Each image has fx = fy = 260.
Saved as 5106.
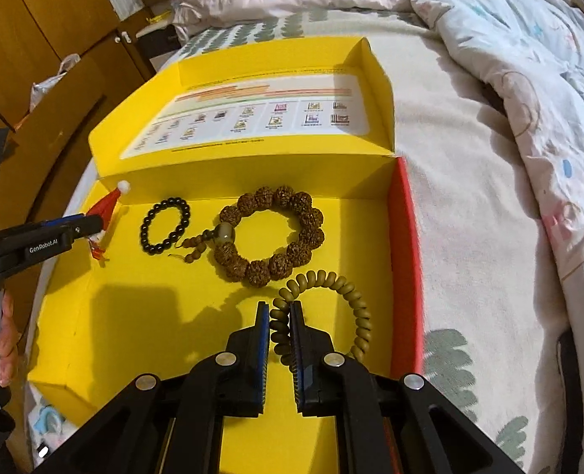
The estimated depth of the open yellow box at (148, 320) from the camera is 0.200 m.
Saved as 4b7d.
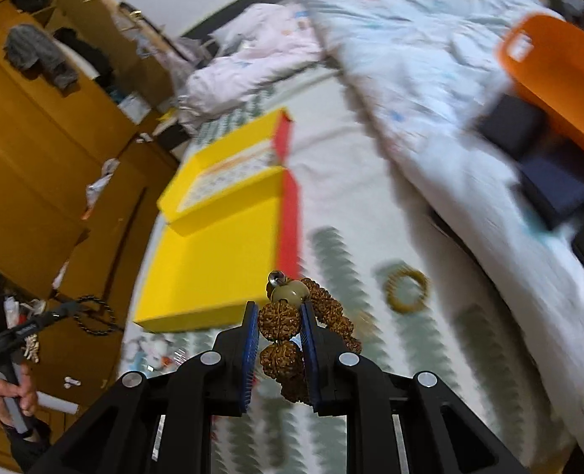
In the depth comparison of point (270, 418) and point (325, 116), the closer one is point (270, 418).
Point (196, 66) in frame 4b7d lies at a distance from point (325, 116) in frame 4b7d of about 1.148 m.
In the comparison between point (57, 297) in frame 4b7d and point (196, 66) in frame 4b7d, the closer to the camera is point (57, 297) in frame 4b7d.
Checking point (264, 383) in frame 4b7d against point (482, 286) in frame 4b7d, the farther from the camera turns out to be point (264, 383) in frame 4b7d.
